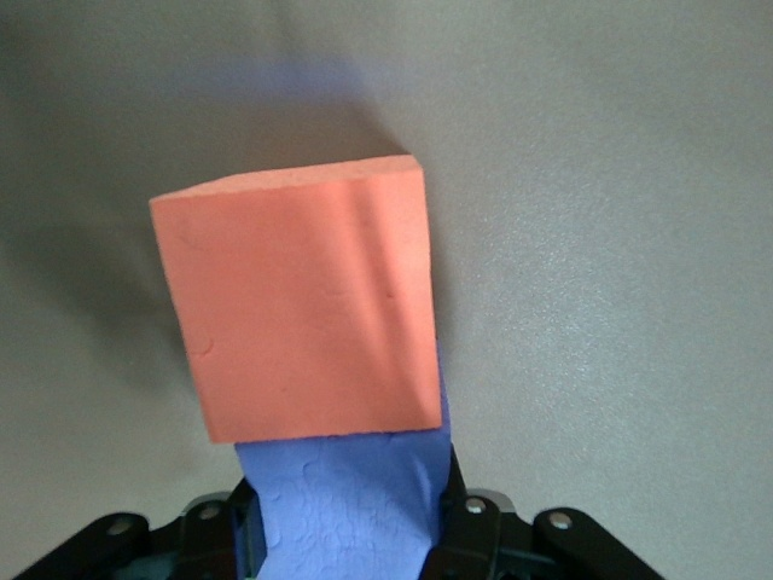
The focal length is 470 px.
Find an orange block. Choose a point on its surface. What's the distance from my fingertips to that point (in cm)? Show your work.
Where the fingertips would meet: pixel (358, 462), depth ≈ 16.4 cm
Orange block: pixel (296, 268), depth ≈ 9.9 cm
Forward = object depth - fingertip depth = 9.9 - 16.4 = -6.5 cm
Right of the fingertips ≈ -0.9 cm
Down from the fingertips ≈ -6.5 cm
Straight-line distance = √(forward² + right² + down²) = √((-6.5)² + (-0.9)² + (-6.5)²) = 9.2 cm
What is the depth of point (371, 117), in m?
0.145
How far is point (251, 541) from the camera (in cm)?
11.7
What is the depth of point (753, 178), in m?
0.147
